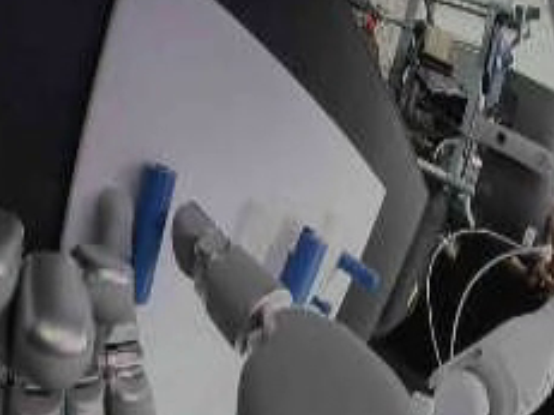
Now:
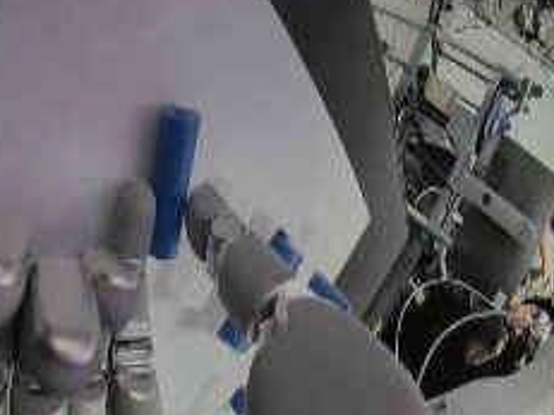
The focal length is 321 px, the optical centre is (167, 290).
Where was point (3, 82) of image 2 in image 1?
[92, 167]
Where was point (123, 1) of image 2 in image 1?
[166, 87]
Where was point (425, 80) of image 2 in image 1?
[423, 34]
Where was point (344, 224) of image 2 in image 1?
[362, 203]
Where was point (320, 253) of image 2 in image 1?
[344, 235]
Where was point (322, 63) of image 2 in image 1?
[318, 77]
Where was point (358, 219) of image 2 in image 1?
[374, 195]
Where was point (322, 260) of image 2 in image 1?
[347, 241]
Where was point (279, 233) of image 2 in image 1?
[304, 229]
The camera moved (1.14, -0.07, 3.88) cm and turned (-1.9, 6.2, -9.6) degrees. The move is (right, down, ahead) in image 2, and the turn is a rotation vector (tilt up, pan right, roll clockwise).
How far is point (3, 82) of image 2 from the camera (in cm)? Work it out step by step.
Match in image 1: (92, 167)
Lens distortion: too large to triangulate
Estimated depth ≈ 7.7 cm
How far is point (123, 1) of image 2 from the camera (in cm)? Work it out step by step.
Match in image 1: (166, 87)
Lens distortion: too large to triangulate
Estimated depth ≈ 8.4 cm
